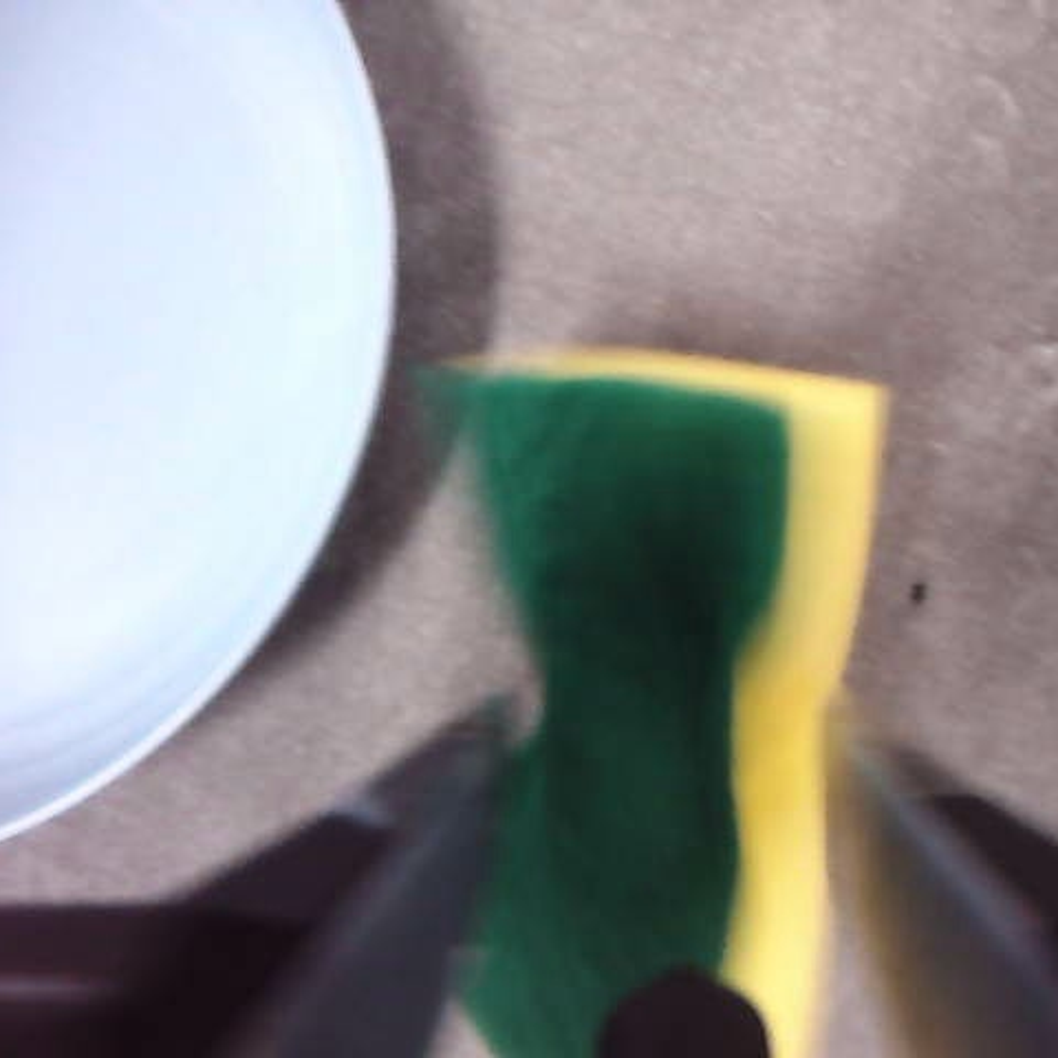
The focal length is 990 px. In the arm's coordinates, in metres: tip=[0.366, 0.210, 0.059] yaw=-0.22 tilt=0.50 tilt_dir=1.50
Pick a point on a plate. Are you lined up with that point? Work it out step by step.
Plate: pixel (175, 199)
Going straight down, the gripper lands at: (682, 704)
Gap right in the picture ≈ -0.095 m
Gap up in the picture ≈ 0.091 m
Picture right, in the arm's axes = (cos(yaw), sin(yaw)) = (cos(-0.22), sin(-0.22)) = (0.976, -0.218)
Picture up, in the arm's axes = (-sin(yaw), cos(yaw)) = (0.218, 0.976)
Move = gap right · picture right + gap up · picture up = -0.095 · (0.976, -0.218) + 0.091 · (0.218, 0.976) = (-0.073, 0.110) m
Target = tip + move = (0.366, 0.210) + (-0.073, 0.110) = (0.293, 0.320) m
Length of the move = √((-0.073)² + 0.110²) = 0.132 m
Lined up (within 0.02 m)? 0.132 ≥ 0.02, so no
